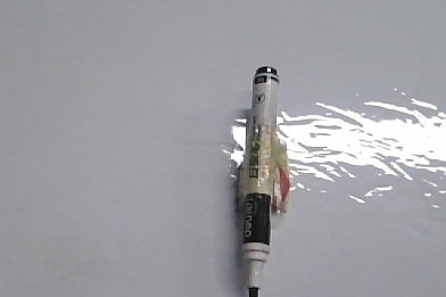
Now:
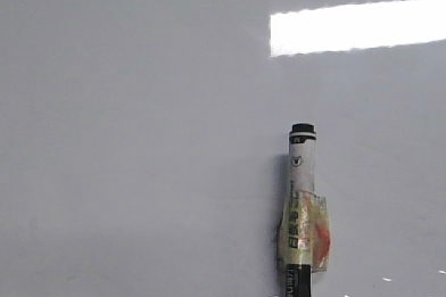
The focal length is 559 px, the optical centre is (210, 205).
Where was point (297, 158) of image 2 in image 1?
[260, 96]
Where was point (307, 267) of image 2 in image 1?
[267, 198]
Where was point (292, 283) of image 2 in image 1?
[252, 212]
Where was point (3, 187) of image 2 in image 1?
out of view
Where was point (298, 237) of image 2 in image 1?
[259, 167]
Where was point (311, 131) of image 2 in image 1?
[274, 74]
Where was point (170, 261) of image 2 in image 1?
[125, 198]
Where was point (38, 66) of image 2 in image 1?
[10, 15]
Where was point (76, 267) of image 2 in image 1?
[25, 200]
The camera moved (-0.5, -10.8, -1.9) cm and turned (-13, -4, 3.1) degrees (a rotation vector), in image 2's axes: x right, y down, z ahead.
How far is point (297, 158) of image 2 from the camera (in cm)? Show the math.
Match in image 1: (260, 96)
Lens distortion: small
Without the rotation = (260, 96) rotated by (13, 4, -3.1) degrees = (295, -50)
Disparity in y = -50 - 158 = -208 px
Pixels from centre = -50 - 205 = -255 px
Depth = (focal length * move down - pixels from centre * move ahead) / disparity = (559 * (-10.8) - (-255) * (-1.9)) / (-208) = (-6037.2 - 484.5) / (-208) = -6521.7 / (-208) = 31.4 cm
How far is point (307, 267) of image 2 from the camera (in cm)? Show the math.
Match in image 1: (267, 198)
Lens distortion: small
Without the rotation = (267, 198) rotated by (13, 4, -3.1) degrees = (305, 64)
Disparity in y = 64 - 267 = -203 px
Pixels from centre = 64 - 205 = -141 px
Depth = (focal length * move down - pixels from centre * move ahead) / disparity = (559 * (-10.8) - (-141) * (-1.9)) / (-203) = (-6037.2 - 267.9) / (-203) = -6305.1 / (-203) = 31.1 cm
